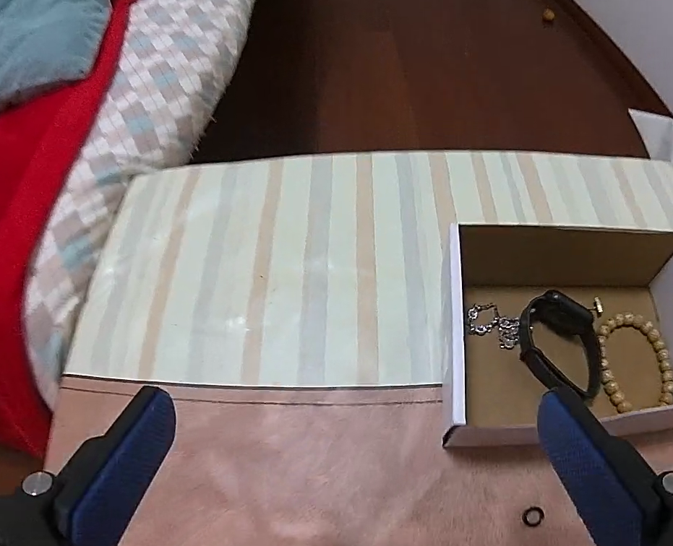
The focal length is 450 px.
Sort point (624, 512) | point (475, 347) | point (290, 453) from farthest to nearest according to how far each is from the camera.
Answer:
1. point (475, 347)
2. point (290, 453)
3. point (624, 512)

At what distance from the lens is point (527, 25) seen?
1.319 metres

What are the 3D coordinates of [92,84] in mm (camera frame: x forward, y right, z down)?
(452, -305, -229)

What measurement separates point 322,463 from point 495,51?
4.504ft

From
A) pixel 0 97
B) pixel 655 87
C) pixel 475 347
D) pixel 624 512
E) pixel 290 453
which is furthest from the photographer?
pixel 655 87

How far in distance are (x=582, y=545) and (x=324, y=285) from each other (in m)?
0.255

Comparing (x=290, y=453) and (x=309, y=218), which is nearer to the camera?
(x=290, y=453)

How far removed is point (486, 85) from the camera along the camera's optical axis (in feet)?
3.713

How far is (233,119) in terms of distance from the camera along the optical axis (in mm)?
1151

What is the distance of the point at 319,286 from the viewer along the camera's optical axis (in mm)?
324

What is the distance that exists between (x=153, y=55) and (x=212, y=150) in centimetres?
58.5

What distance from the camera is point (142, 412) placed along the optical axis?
3.61 inches

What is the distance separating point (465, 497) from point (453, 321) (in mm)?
113

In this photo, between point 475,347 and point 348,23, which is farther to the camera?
point 348,23

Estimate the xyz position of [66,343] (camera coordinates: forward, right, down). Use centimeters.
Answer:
(31.7, -22.4, 6.0)

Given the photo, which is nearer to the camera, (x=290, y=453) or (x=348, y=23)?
(x=290, y=453)

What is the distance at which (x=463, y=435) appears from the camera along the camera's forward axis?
21.4 centimetres

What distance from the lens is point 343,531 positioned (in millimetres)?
232

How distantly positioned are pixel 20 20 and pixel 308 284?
59.9cm

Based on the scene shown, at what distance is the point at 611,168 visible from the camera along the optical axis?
355mm

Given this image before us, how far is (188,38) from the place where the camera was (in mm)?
544

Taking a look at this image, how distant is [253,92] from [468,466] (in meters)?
1.209

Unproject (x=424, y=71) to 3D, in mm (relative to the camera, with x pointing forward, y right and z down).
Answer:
(1186, 255, -589)
